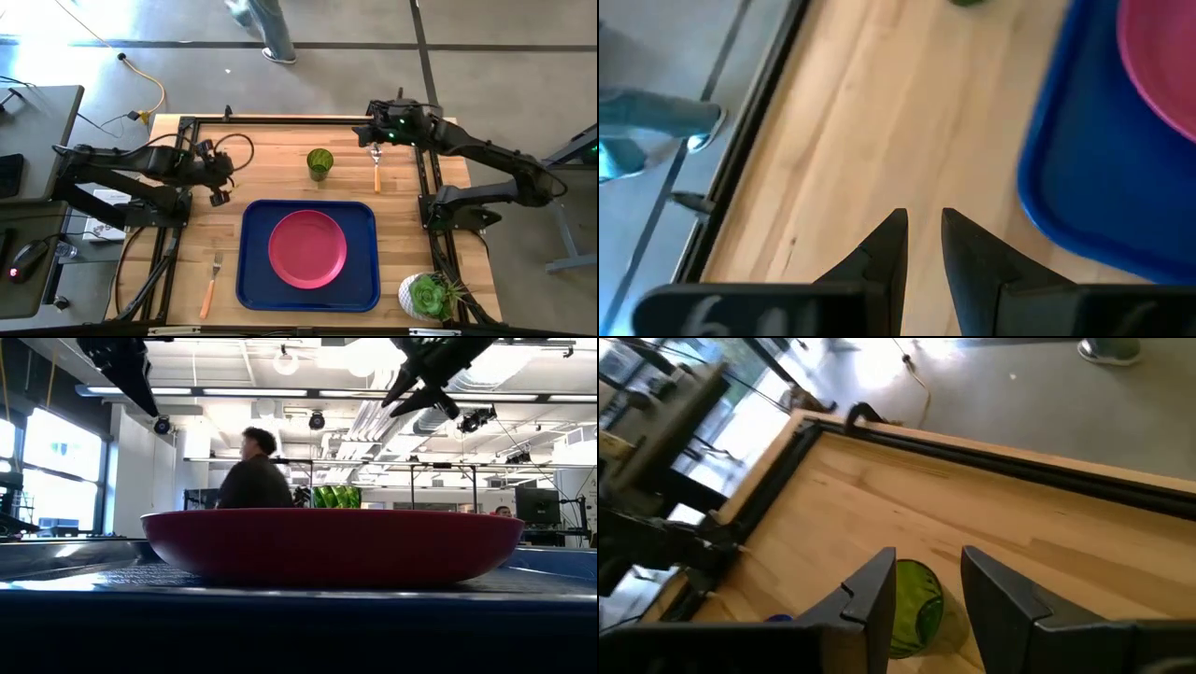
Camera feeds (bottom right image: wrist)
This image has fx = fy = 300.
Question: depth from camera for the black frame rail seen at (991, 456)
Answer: about 42.9 centimetres

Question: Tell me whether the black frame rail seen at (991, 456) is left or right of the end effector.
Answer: right

